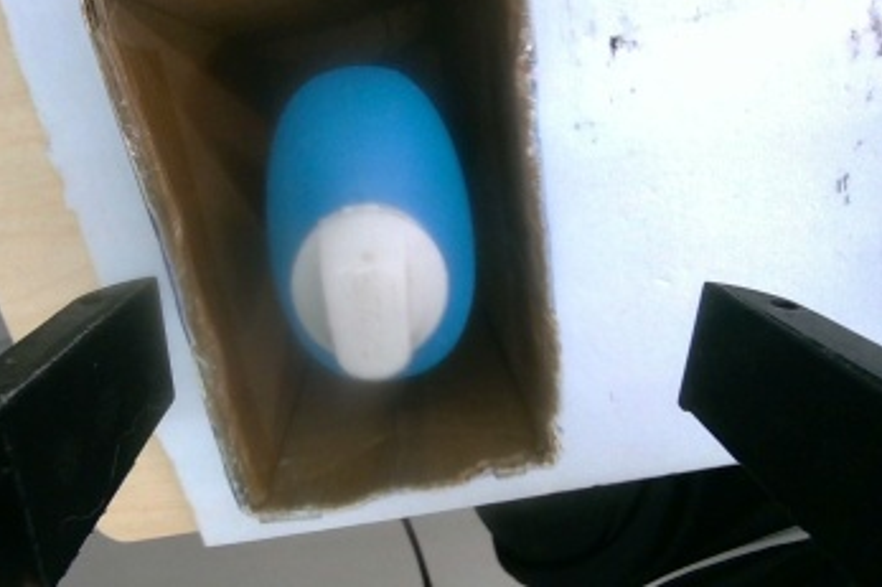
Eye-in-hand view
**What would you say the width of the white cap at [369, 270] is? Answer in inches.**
1.2 in.

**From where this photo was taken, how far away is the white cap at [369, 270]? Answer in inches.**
4.2 in.

